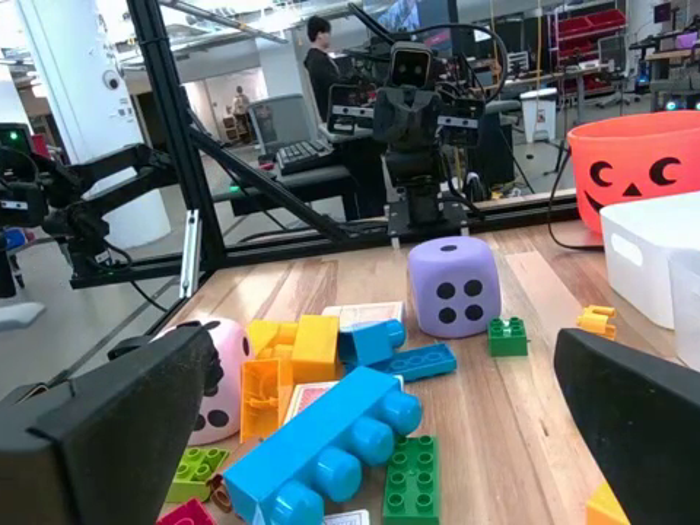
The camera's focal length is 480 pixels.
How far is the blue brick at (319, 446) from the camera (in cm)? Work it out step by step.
Physical size: about 6.2 cm
Endpoints: (294, 415), (356, 493)
Size in the image = sqrt((356 - 294)^2 + (493 - 415)^2) = 100 px
Depth = focal length * physical size / size in the image = 480 * 6.2 / 100 = 29.8 cm
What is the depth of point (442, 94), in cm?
56.7
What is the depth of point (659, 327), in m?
0.416
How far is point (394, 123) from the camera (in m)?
0.533
